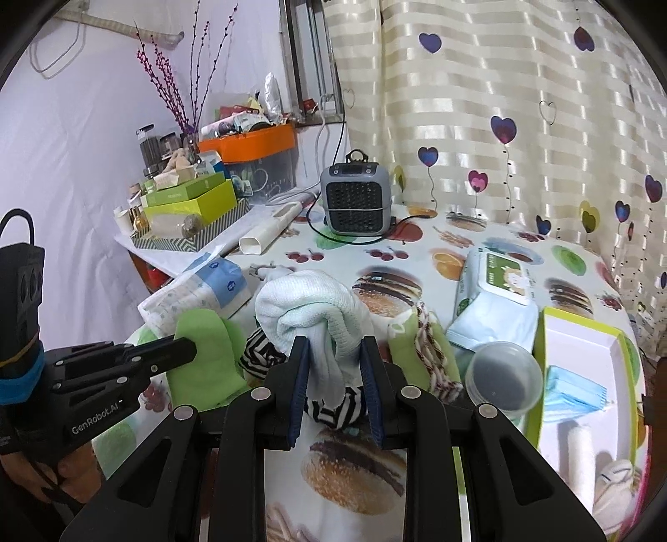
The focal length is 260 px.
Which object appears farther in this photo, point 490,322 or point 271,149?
point 271,149

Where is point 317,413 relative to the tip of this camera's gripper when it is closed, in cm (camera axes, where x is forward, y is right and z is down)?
(7.6, -1.4, 8.2)

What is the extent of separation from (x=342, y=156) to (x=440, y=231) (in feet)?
1.18

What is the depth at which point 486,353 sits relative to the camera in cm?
17.5

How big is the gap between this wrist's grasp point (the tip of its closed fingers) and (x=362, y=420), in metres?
0.12

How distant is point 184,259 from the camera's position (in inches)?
19.36

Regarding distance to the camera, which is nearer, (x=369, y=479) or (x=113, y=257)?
(x=369, y=479)

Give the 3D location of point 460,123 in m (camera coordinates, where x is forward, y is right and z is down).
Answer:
(0.424, 0.275, -0.333)

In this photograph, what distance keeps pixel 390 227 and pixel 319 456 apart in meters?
0.41

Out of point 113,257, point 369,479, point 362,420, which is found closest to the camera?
point 369,479

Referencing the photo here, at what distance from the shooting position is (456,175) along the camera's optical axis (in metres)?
0.48

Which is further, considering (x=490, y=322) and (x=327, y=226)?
(x=327, y=226)

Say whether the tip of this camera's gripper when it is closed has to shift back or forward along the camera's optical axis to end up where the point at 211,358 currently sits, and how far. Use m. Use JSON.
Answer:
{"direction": "forward", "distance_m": 0.044}

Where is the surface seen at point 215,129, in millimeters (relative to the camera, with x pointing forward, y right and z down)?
(589, -333, -432)

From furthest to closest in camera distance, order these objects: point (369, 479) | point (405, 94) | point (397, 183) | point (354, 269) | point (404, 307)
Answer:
point (397, 183) → point (405, 94) → point (354, 269) → point (404, 307) → point (369, 479)

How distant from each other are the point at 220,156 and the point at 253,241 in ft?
1.24

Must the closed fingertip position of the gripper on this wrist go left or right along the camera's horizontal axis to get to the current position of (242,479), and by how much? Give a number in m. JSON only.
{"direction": "left", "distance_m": 0.022}

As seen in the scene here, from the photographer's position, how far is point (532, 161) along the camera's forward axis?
0.38 m

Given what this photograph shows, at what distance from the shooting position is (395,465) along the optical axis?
0.17 m

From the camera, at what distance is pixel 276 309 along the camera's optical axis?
122 millimetres

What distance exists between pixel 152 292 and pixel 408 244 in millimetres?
1063

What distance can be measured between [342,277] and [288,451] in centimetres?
24.8

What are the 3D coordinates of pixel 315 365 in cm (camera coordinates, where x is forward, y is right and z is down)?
(11.1, -0.7, 3.9)

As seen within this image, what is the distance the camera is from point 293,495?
15.1 centimetres

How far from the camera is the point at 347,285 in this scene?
1.173ft

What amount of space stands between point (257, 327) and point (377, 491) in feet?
0.77

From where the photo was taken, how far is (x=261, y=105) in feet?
2.04
